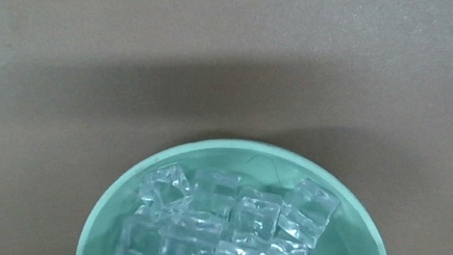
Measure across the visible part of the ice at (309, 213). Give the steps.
Real span: about 2.3 cm
Endpoints: (286, 200), (327, 224)
Span in pixels = sqrt((327 - 286)^2 + (224 - 200)^2) = 48 px
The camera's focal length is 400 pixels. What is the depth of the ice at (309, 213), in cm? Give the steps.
Distance = focal length * real span / span in pixels = 400 * 2.3 / 48 = 19.2 cm
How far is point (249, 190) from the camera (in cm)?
19.8
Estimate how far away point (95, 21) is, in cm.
20.3
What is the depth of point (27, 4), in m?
0.203
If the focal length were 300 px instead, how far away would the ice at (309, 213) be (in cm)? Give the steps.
Distance = focal length * real span / span in pixels = 300 * 2.3 / 48 = 14.4 cm
